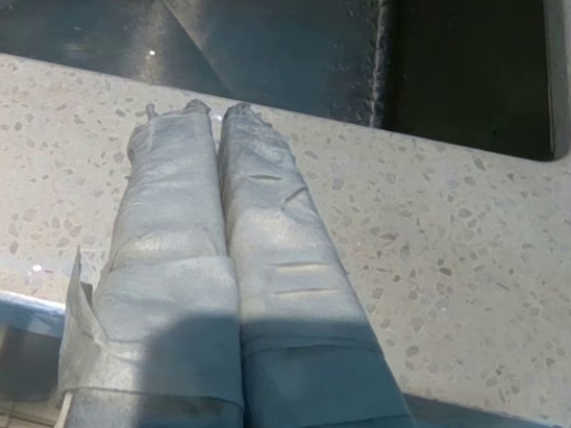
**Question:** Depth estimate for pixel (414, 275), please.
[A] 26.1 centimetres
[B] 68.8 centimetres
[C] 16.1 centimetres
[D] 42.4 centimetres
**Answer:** [A]

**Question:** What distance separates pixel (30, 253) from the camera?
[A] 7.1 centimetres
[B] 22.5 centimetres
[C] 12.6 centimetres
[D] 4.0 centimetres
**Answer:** [B]

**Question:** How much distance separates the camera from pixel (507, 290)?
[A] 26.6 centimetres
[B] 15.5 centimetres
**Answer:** [A]

